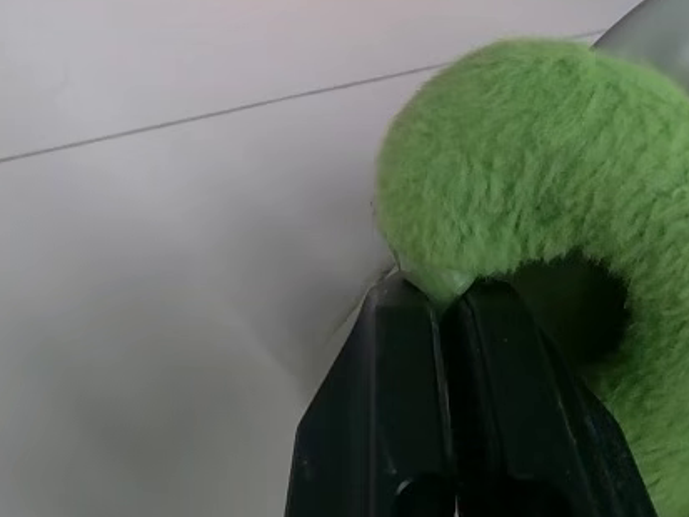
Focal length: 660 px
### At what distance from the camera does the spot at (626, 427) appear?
about 80mm

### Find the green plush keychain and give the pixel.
(608, 225)

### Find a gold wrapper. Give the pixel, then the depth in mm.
I can't find the gold wrapper in this picture.

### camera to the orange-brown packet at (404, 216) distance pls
I can't spot any orange-brown packet.

